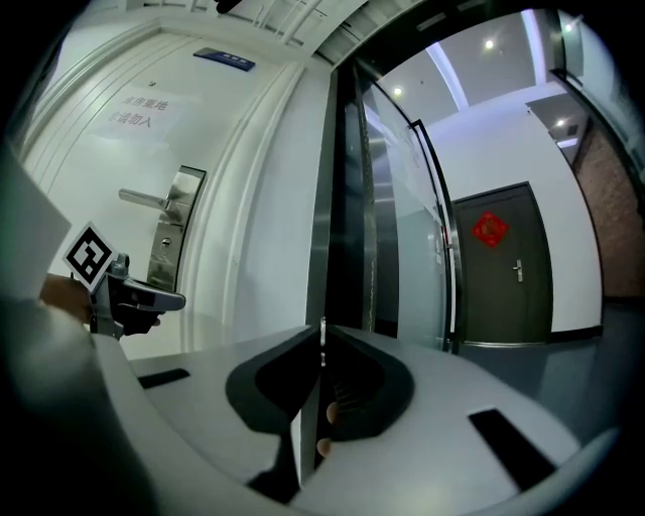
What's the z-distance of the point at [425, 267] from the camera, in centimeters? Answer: 54 cm.
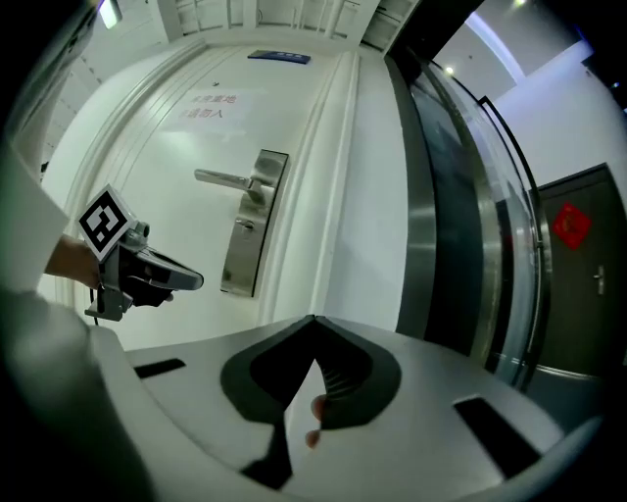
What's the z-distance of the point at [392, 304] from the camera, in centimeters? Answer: 30 cm.
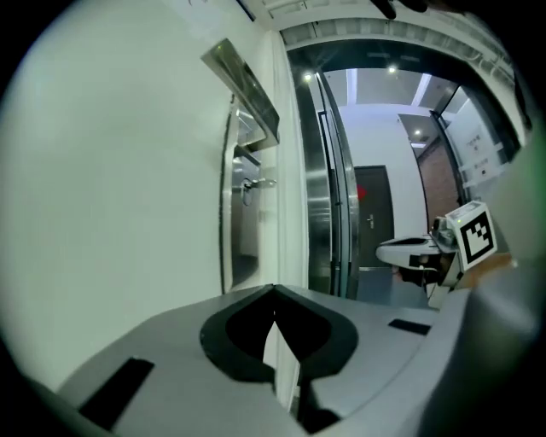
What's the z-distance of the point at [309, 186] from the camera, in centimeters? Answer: 48 cm.
